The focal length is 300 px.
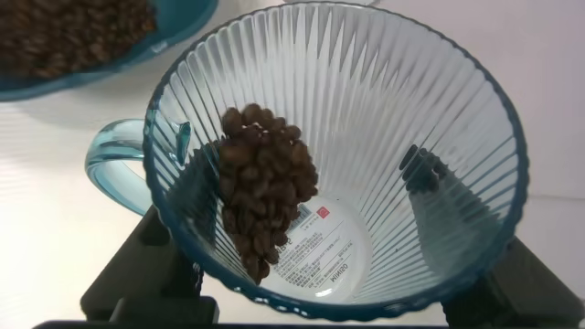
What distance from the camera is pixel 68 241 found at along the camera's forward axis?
0.245m

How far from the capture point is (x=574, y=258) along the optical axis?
0.396 meters

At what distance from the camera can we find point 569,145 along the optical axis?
1.191 feet

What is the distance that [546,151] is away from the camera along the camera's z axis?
383 millimetres

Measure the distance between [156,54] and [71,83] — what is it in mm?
55

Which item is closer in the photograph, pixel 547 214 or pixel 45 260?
pixel 45 260

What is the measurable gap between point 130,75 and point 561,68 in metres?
0.467

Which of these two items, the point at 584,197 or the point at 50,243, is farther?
the point at 584,197

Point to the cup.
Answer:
(440, 137)

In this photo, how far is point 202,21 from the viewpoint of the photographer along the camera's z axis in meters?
0.212

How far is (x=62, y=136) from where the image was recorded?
0.243 m

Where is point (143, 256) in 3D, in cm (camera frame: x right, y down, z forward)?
(-3.7, 2.2, 7.5)

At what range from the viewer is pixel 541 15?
1.115 feet

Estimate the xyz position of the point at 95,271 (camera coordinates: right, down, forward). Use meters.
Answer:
(-0.169, 0.090, 0.254)

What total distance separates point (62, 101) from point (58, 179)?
64 millimetres

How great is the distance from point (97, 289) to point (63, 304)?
0.806 feet

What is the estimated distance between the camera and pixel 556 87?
34.2 centimetres

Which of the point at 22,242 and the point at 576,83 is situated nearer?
the point at 22,242
